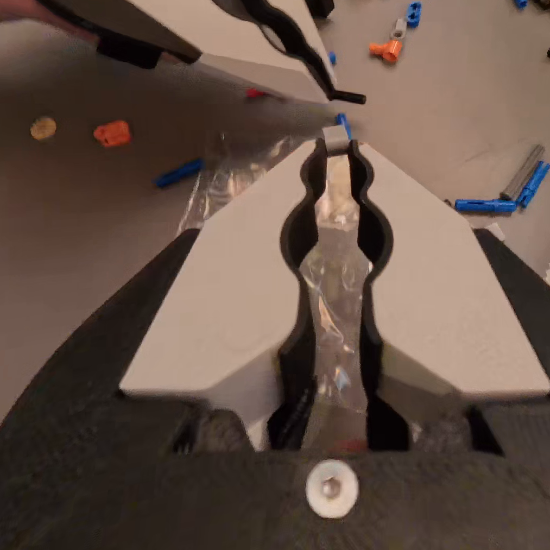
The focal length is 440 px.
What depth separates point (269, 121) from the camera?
0.210m

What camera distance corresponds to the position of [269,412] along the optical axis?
8.1 centimetres

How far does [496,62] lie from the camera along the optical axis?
0.189m

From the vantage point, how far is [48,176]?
23.1 centimetres

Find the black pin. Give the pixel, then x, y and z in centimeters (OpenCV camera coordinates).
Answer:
[349, 98], at (3.6, -8.4, 18.9)

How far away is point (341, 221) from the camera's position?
0.188 meters

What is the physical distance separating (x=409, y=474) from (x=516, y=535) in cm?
1.2

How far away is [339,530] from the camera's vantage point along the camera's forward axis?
5.2 cm

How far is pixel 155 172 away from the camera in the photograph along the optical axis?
217 mm

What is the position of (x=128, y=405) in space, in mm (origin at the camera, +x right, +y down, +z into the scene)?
(-19, 17, 70)

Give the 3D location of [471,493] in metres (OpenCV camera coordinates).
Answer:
(0.023, 0.024, 0.053)

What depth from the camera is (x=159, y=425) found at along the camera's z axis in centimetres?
6.7
